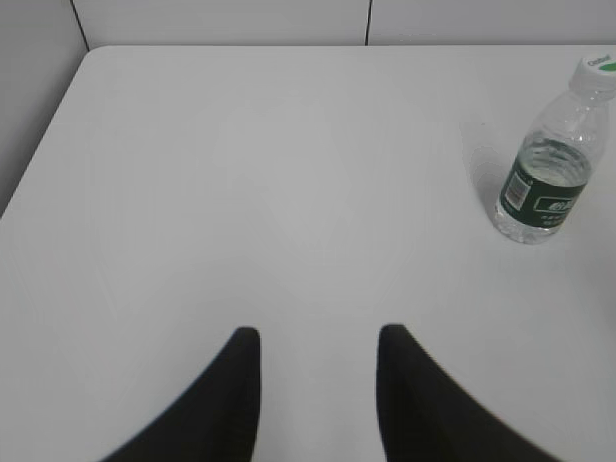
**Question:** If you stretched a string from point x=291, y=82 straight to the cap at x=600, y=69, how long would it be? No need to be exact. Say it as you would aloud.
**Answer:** Thirty-eight centimetres.

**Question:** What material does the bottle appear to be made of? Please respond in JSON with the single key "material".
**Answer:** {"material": "plastic"}

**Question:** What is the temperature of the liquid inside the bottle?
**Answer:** The temperature of the liquid cannot be determined from the photo.

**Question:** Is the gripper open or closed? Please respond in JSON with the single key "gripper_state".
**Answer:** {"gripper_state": "open"}

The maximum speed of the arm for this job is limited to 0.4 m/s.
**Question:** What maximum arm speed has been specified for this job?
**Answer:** The maximum arm speed specified for this job is 0.4 m/s.

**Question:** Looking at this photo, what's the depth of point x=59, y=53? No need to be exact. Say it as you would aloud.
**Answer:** Sixty-three centimetres.

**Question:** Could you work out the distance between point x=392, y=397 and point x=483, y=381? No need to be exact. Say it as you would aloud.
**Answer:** Thirty centimetres.

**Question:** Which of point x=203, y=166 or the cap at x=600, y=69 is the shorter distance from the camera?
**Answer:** The cap at x=600, y=69.

